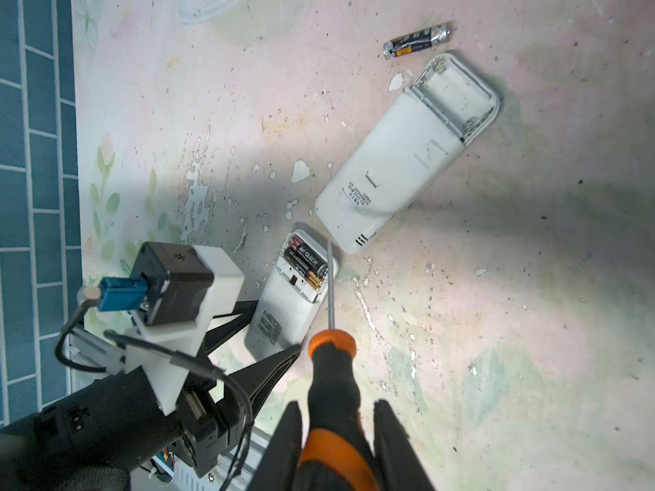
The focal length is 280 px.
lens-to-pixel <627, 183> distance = 14.2 centimeters
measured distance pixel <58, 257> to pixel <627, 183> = 76.7 centimeters
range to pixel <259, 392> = 21.4 centimeters
